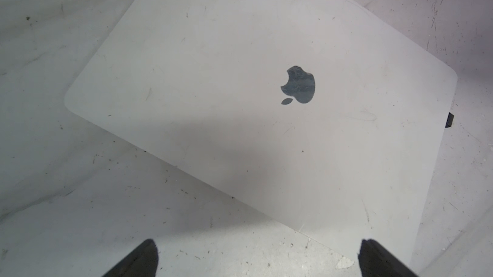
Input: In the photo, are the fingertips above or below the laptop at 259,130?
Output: Below.
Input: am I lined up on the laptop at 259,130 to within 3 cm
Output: Yes.
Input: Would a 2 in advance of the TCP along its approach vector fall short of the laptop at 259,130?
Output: Yes.
